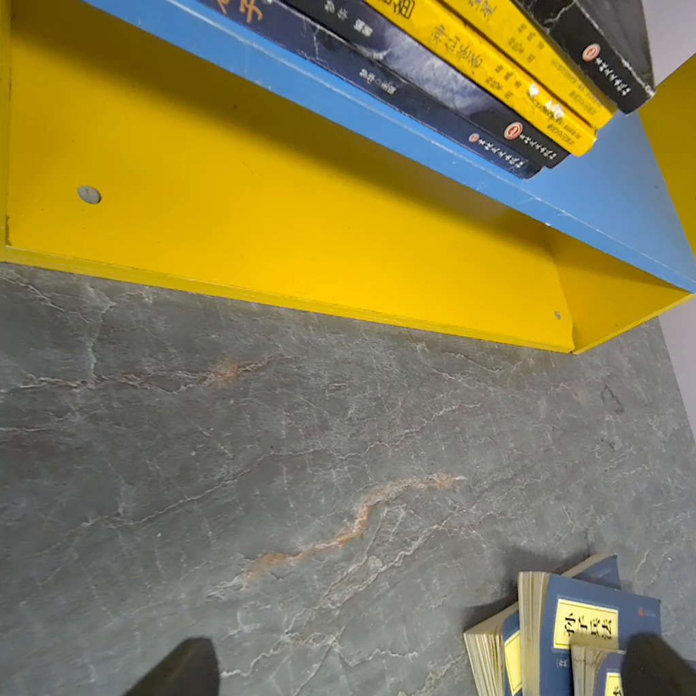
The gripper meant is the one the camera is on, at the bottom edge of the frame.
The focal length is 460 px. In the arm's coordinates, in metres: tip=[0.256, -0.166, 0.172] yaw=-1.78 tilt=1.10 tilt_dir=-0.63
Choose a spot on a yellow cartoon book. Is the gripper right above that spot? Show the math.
Yellow cartoon book: pixel (465, 58)
Going straight down, the gripper lands at: (178, 666)
Gap right in the image ≈ 0.007 m
Gap up in the image ≈ 0.180 m
Image right, in the arm's axes = (cos(yaw), sin(yaw)) = (cos(-1.78), sin(-1.78)) = (-0.208, -0.978)
Image up, in the arm's axes = (-sin(yaw), cos(yaw)) = (0.978, -0.208)
Move = gap right * image right + gap up * image up = 0.007 * (-0.208, -0.978) + 0.180 * (0.978, -0.208) = (0.175, -0.044) m
New position = tip + move = (0.256, -0.166) + (0.175, -0.044) = (0.431, -0.210) m
Distance to move = sqrt(0.175^2 + (-0.044)^2) = 0.180 m
Lined up (within 0.02 m)? 0.180 >= 0.02, so no
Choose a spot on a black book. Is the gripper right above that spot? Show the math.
Black book: pixel (596, 29)
Going straight down, the gripper lands at: (178, 666)
Gap right in the image ≈ 0.041 m
Gap up in the image ≈ 0.189 m
Image right, in the arm's axes = (cos(yaw), sin(yaw)) = (cos(-1.78), sin(-1.78)) = (-0.208, -0.978)
Image up, in the arm's axes = (-sin(yaw), cos(yaw)) = (0.978, -0.208)
Move = gap right * image right + gap up * image up = 0.041 * (-0.208, -0.978) + 0.189 * (0.978, -0.208) = (0.176, -0.079) m
New position = tip + move = (0.256, -0.166) + (0.176, -0.079) = (0.432, -0.245) m
Distance to move = sqrt(0.176^2 + (-0.079)^2) = 0.193 m
Lined up (within 0.02 m)? 0.193 >= 0.02, so no
